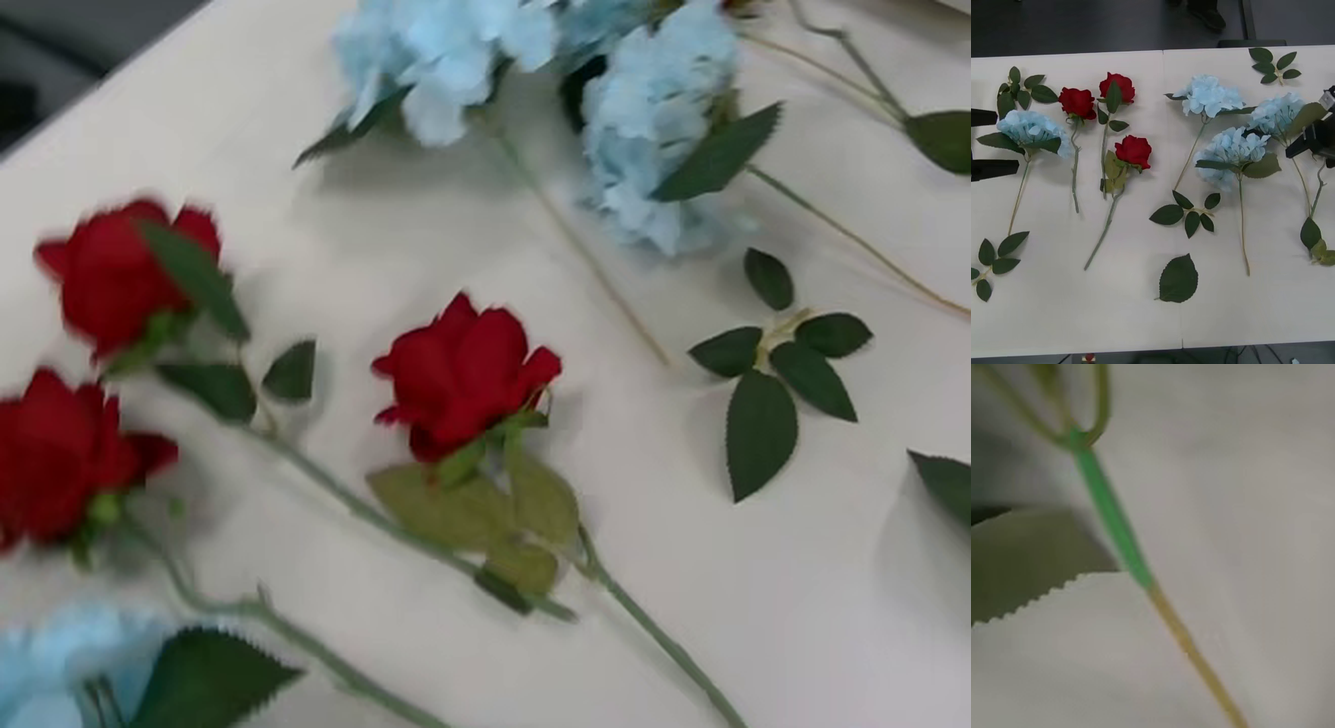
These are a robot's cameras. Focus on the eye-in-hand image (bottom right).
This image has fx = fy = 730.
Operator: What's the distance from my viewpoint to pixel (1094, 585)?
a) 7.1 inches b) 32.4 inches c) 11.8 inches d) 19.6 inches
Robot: a
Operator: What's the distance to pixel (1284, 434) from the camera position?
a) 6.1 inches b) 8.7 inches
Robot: a
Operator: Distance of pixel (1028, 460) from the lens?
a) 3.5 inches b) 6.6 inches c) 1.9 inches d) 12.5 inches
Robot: b
